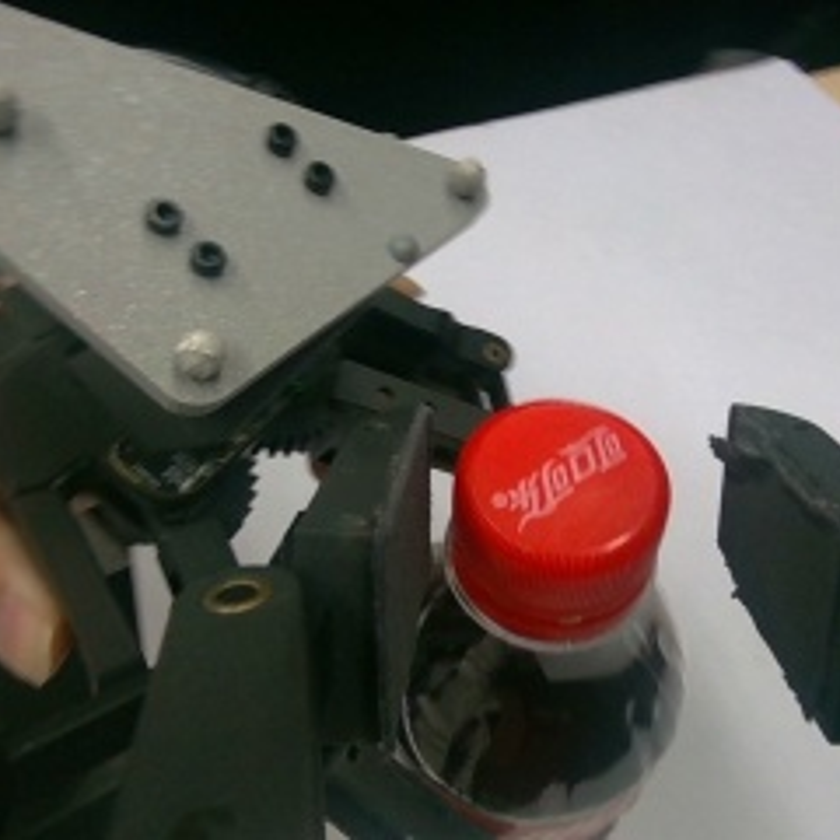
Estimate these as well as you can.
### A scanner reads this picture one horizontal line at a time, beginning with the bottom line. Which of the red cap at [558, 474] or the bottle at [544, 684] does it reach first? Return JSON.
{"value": "the bottle"}

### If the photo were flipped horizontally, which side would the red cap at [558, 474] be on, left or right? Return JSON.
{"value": "left"}

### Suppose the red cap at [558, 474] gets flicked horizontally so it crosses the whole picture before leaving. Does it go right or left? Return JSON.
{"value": "left"}

